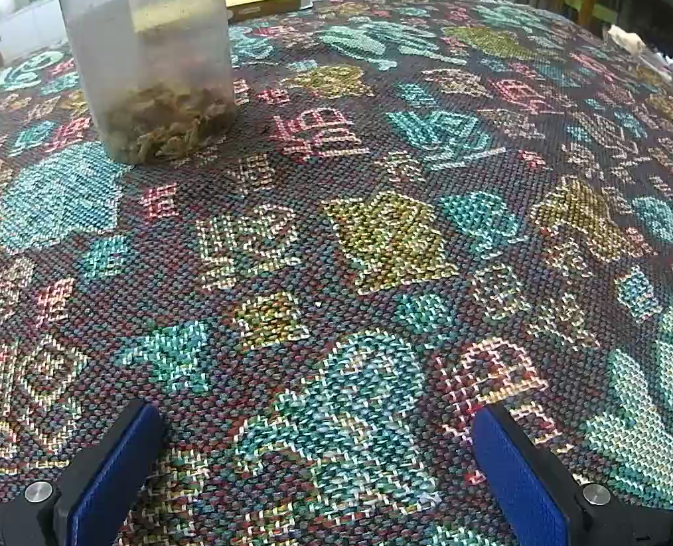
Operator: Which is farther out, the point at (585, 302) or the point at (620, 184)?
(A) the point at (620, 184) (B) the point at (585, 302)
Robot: A
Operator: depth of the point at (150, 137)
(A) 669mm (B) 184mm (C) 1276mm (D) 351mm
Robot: B
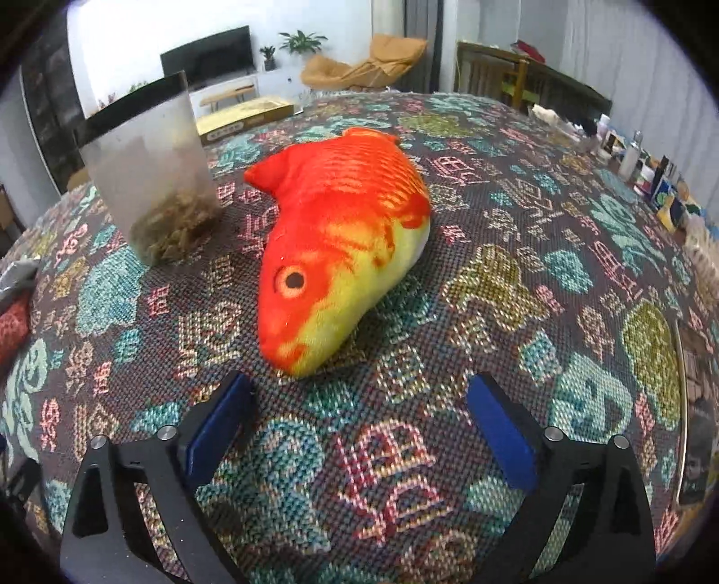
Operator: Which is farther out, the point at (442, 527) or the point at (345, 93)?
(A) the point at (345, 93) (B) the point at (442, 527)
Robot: A
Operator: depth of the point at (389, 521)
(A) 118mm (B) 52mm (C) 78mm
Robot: C
